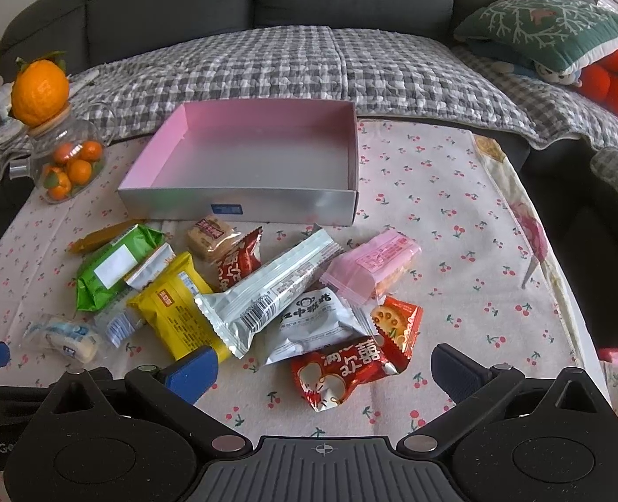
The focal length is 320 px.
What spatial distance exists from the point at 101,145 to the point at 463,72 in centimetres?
63.2

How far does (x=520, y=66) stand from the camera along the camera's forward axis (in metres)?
0.541

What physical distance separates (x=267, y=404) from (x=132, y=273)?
0.152 metres

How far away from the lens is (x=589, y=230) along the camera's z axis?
0.440 meters

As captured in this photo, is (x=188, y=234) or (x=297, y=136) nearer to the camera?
(x=188, y=234)

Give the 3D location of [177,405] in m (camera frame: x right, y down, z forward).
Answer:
(-0.032, 0.037, 0.069)

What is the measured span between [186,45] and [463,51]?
2.430 feet

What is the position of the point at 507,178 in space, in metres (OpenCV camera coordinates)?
(0.260, -0.099, 0.368)

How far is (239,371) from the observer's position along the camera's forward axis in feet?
0.728

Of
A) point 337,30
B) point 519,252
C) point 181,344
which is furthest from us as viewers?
point 337,30

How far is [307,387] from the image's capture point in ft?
0.666

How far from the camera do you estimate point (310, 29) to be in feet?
2.286

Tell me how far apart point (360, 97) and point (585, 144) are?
43.0cm

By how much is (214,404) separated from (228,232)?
15.0 centimetres

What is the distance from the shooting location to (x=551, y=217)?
1.662 ft

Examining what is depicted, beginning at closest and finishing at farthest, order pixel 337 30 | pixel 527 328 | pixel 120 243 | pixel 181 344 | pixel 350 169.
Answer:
1. pixel 181 344
2. pixel 527 328
3. pixel 120 243
4. pixel 350 169
5. pixel 337 30

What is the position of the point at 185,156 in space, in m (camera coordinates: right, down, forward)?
(-0.167, -0.128, 0.409)

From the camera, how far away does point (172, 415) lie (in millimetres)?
64

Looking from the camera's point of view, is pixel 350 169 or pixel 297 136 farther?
pixel 297 136

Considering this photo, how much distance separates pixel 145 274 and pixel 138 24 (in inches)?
36.76

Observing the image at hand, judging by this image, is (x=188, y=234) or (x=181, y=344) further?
(x=188, y=234)

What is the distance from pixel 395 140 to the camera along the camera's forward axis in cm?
42.6

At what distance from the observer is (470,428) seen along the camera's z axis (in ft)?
0.186
